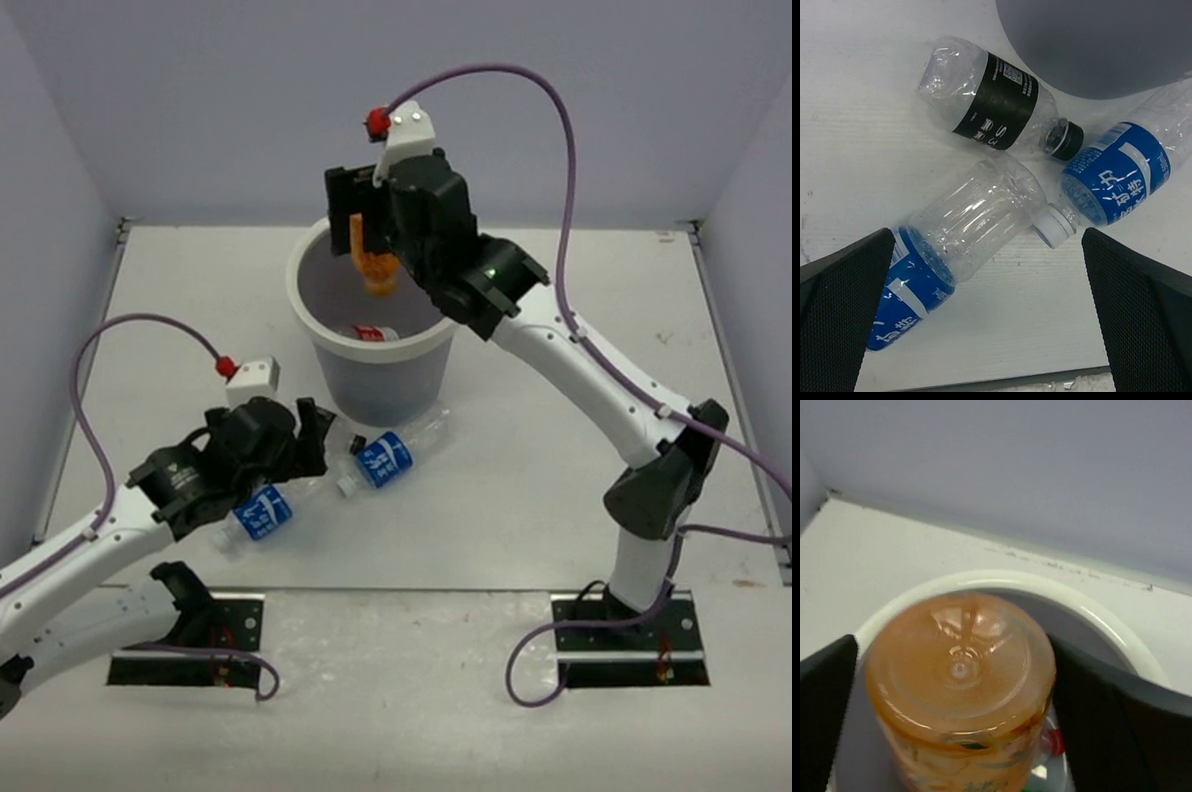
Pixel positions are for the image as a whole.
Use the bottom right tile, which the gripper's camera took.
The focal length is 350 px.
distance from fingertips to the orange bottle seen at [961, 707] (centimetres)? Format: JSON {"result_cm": 4.1}
